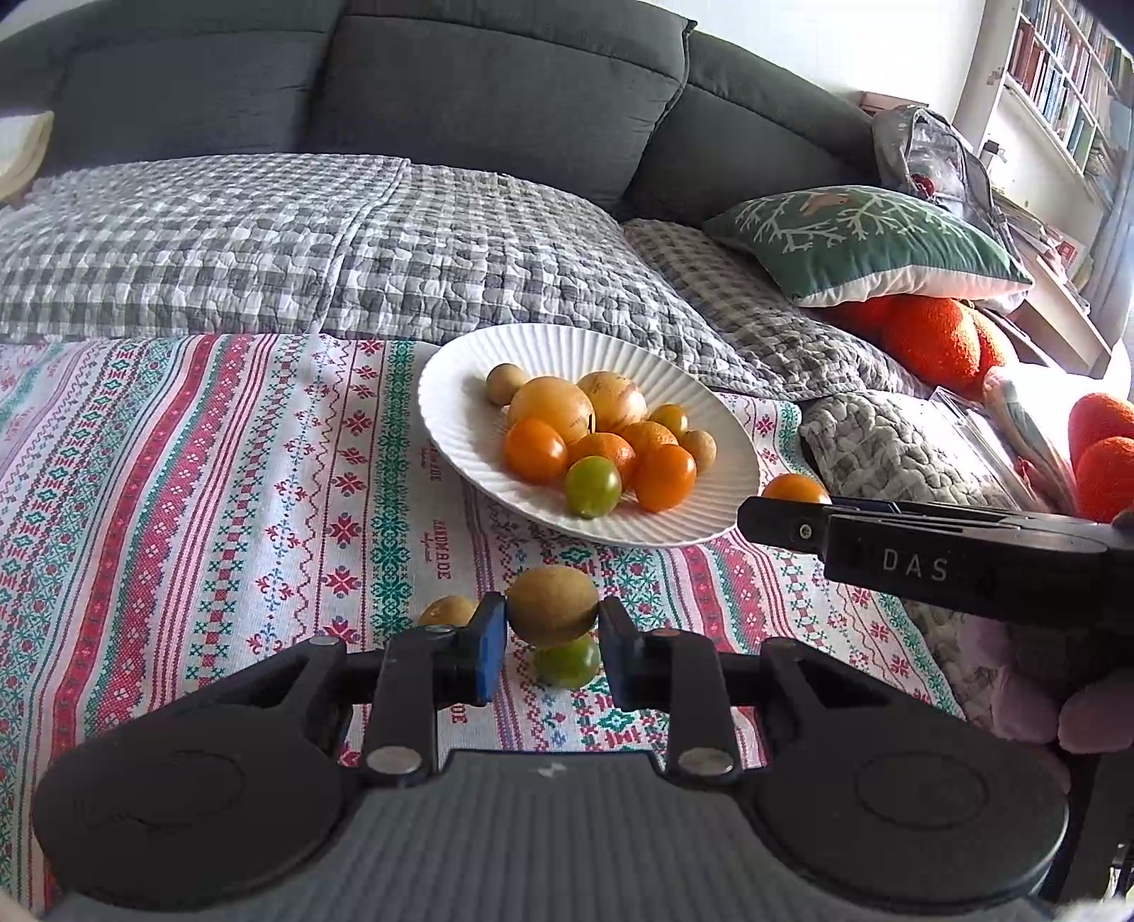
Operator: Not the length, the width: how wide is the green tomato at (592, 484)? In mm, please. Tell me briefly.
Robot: The green tomato at (592, 484): about 27 mm.
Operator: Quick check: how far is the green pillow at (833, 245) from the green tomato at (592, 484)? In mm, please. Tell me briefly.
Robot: I get 454 mm.
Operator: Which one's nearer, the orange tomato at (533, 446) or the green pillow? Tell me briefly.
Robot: I'd say the orange tomato.
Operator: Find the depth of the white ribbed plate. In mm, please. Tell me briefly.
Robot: It's about 288 mm away.
